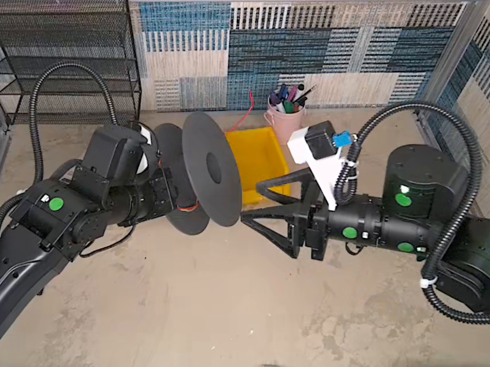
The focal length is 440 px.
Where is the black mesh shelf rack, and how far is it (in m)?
(55, 53), 1.122 m
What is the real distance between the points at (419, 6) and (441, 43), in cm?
14.8
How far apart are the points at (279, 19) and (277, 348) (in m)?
0.74
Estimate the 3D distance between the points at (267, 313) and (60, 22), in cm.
80.5
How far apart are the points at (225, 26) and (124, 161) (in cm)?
66.4
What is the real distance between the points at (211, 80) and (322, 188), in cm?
76.2
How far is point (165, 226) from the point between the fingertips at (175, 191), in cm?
6.2
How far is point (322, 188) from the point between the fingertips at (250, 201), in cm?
10.5
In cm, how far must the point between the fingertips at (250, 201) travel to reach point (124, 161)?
16.6
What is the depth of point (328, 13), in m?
1.06
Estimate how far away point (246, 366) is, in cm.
81.2
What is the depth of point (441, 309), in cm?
42.6
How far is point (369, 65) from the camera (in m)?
1.18
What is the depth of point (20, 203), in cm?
47.1
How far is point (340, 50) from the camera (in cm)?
114.1
